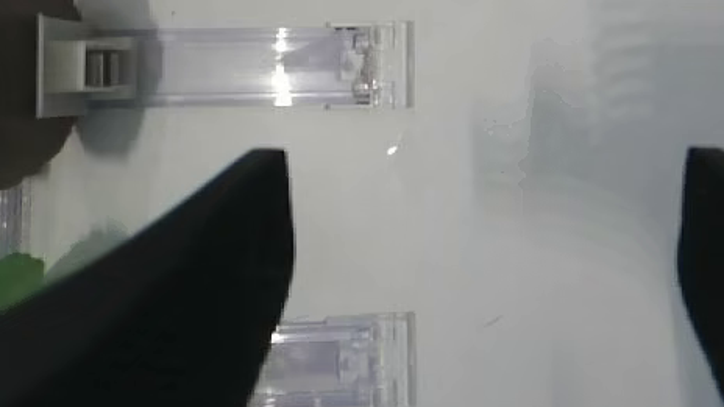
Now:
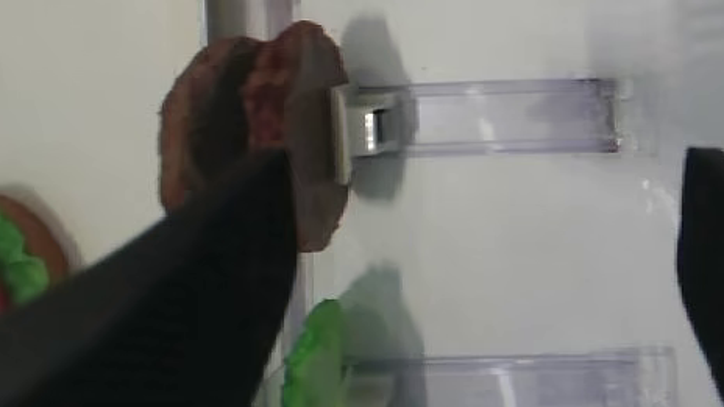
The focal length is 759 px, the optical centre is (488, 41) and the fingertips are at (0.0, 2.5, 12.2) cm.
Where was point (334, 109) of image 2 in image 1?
[38, 38]
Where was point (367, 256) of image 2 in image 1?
[92, 217]
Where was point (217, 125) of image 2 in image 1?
out of view
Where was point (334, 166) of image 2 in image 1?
[35, 101]
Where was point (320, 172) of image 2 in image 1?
[15, 105]
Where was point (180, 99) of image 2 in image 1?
out of view
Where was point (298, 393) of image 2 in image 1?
out of view
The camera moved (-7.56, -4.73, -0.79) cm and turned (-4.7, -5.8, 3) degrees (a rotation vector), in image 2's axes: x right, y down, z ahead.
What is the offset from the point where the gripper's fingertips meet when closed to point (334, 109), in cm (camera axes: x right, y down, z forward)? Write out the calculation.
In image 1: (38, 38)
Lens distortion: small
Without the rotation = (38, 38) rotated by (4.7, 5.8, -3) degrees = (134, -2)
Shift in x = 134 - 334 = -200 px
Pixels from centre = 134 - 488 = -354 px
Depth = (focal length · move right - pixels from centre · move ahead) / shift = (759 · (-7.56) - (-354) · (-0.79)) / (-200) = (-5738.04 - 279.66) / (-200) = -6017.7 / (-200) = 30.1 cm
Right of the camera = (x - centre x) · depth / focal length = (334 - 488) · 30.1 / 759 = -6.1 cm
Down from the camera = (y - centre y) · depth / focal length = (109 - 41) · 30.1 / 759 = 2.7 cm
From the fingertips = (right, down, depth) - fingertips = (-6.1, 2.7, 30.1) - (0.0, 2.5, 12.2) = (-6.1, 0.2, 17.9) cm
Would closing now pinch that exact spot? no
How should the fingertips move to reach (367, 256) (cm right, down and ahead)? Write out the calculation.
In image 1: (92, 217)
Lens distortion: small
Without the rotation = (92, 217) rotated by (4.7, 5.8, -3) degrees = (198, 163)
Shift in x = 198 - 367 = -169 px
Pixels from centre = 198 - 488 = -290 px
Depth = (focal length · move right - pixels from centre · move ahead) / shift = (759 · (-7.56) - (-290) · (-0.79)) / (-169) = (-5738.04 - 229.1) / (-169) = -5967.14 / (-169) = 35.3 cm
Right of the camera = (x - centre x) · depth / focal length = (367 - 488) · 35.3 / 759 = -5.6 cm
Down from the camera = (y - centre y) · depth / focal length = (256 - 41) · 35.3 / 759 = 10.0 cm
From the fingertips = (right, down, depth) - fingertips = (-5.6, 10.0, 35.3) - (0.0, 2.5, 12.2) = (-5.6, 7.5, 23.1) cm
Would closing now pinch that exact spot? no
